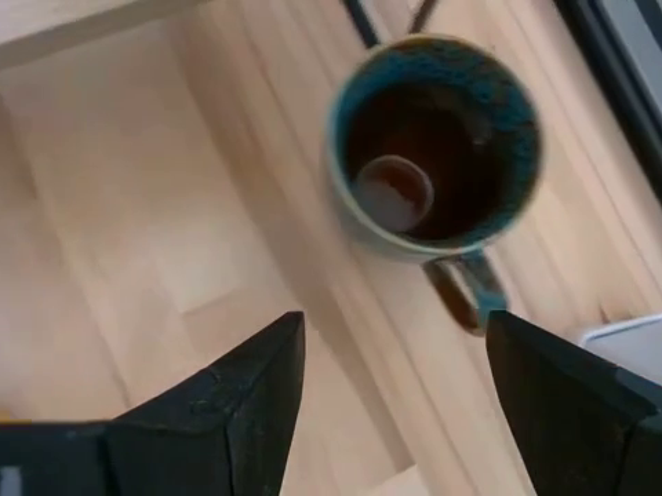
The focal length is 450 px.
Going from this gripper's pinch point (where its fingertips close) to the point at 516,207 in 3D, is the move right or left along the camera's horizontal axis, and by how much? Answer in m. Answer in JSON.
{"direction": "right", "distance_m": 0.068}

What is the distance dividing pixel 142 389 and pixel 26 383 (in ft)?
0.214

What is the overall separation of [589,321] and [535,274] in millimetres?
50

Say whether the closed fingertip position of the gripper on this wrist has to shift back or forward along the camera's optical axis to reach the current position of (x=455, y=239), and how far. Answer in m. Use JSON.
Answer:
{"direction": "forward", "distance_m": 0.106}

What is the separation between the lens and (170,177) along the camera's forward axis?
29.6 centimetres

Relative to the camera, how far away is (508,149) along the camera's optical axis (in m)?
0.217

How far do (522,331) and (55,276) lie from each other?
0.927ft

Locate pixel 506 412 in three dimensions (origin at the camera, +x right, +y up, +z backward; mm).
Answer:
(37, -35, -92)

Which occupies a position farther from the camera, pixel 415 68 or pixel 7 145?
pixel 7 145

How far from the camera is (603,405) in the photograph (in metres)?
0.060

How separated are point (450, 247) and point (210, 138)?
185 mm

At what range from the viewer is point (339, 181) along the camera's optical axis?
0.186 metres

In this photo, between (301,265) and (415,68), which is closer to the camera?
(415,68)

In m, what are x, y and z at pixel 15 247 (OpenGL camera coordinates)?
(-0.192, 0.000, -0.282)

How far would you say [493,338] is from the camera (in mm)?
99

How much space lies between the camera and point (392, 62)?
20.7cm

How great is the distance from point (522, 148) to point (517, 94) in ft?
0.082

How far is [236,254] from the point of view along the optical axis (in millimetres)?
291

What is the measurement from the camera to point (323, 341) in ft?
0.941

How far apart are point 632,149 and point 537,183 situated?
0.617 feet

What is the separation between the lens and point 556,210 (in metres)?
0.311

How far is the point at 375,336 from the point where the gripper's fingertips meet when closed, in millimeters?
186

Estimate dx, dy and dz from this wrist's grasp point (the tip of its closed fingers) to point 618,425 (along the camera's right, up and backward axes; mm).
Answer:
(21, -5, 51)

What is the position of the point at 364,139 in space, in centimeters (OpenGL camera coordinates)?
(2.1, 6.6, -27.0)
